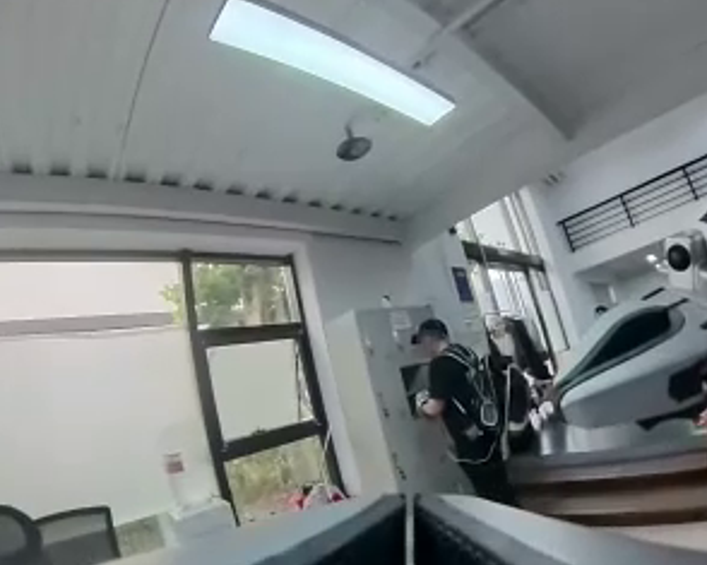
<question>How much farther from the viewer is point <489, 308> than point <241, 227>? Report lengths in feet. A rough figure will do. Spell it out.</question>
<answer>Seven feet.</answer>
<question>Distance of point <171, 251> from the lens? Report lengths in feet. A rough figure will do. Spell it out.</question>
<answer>Nine feet.</answer>
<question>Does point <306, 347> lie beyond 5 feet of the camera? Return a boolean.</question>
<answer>True</answer>
